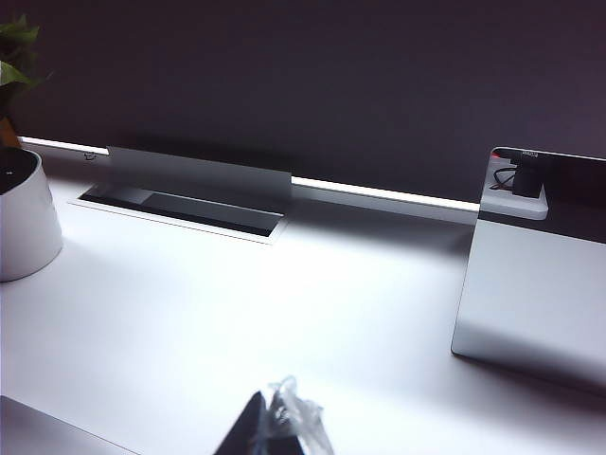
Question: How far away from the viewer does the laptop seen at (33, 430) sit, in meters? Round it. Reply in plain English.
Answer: Approximately 0.42 meters.

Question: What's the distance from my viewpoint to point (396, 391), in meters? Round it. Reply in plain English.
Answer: It's 0.44 meters away.

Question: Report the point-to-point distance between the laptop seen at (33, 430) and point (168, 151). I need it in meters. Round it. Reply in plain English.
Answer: About 0.51 meters apart.

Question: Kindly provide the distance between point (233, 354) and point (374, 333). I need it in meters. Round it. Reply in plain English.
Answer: About 0.16 meters.

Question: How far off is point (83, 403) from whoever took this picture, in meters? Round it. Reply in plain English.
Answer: 0.45 meters.

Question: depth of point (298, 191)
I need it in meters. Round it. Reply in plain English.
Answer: Around 0.74 meters.

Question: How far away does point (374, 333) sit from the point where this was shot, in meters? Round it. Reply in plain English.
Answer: 0.50 meters.

